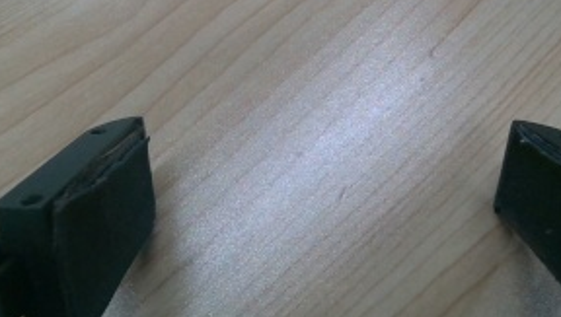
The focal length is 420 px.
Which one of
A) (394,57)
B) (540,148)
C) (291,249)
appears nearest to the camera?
(540,148)

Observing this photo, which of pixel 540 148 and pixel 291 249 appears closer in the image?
pixel 540 148

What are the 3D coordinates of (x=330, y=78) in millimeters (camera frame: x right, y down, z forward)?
(14, -22, 117)

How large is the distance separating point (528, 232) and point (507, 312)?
22 mm

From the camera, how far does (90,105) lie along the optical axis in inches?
4.50

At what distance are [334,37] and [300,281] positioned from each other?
69 millimetres

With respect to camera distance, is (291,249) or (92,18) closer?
(291,249)

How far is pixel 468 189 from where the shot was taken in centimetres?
10.4

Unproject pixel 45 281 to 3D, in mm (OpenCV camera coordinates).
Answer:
(-35, 18, 65)

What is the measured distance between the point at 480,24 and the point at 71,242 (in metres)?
0.122

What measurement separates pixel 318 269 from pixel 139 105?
0.063 m

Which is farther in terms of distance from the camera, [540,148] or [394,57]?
[394,57]

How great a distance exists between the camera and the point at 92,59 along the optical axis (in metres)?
0.120

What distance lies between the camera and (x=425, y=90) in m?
0.115

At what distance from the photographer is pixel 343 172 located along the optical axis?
0.106 m

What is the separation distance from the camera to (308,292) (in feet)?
0.312

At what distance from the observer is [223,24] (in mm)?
125

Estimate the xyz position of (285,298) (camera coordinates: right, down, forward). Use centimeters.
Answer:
(0.1, 3.1, 9.5)

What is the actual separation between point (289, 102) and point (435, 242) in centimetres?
5.1

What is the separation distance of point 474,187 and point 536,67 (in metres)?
0.044

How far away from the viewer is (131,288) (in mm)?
96

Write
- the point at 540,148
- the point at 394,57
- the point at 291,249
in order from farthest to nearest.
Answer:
the point at 394,57
the point at 291,249
the point at 540,148

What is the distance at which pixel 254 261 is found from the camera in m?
0.098
